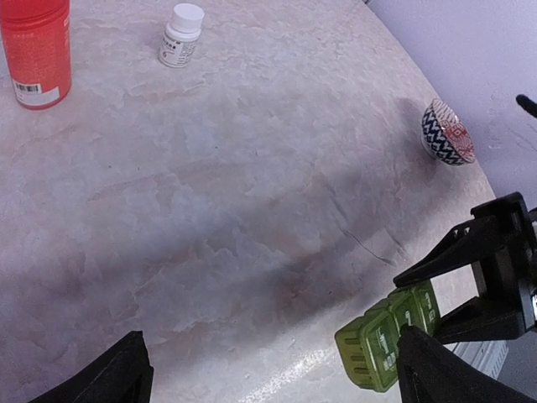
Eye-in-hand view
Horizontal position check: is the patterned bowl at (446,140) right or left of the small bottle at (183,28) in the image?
Right

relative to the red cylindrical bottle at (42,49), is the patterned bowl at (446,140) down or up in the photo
Down

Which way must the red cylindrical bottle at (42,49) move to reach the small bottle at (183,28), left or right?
Right

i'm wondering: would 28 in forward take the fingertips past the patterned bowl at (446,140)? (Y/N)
Y

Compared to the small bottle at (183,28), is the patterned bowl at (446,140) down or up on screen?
Down

